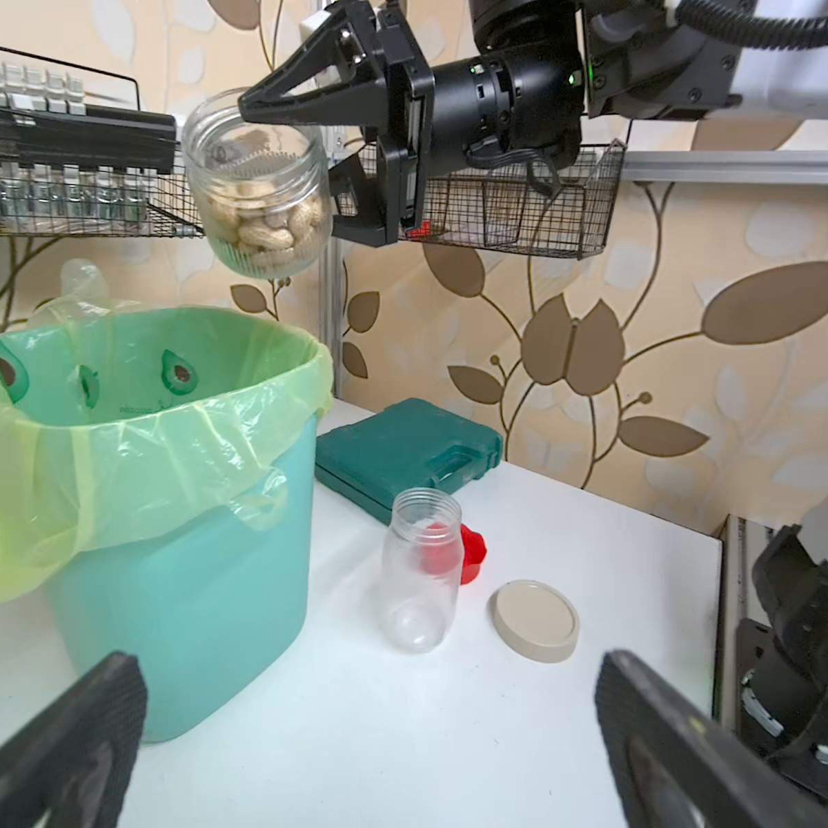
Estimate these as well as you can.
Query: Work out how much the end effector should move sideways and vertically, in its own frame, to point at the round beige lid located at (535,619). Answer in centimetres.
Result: right: 16.0, down: 28.2
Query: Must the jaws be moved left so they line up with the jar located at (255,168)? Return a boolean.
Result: true
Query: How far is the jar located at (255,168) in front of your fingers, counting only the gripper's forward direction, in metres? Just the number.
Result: 0.235
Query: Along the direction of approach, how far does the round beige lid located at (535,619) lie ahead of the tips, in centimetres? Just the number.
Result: 25.2
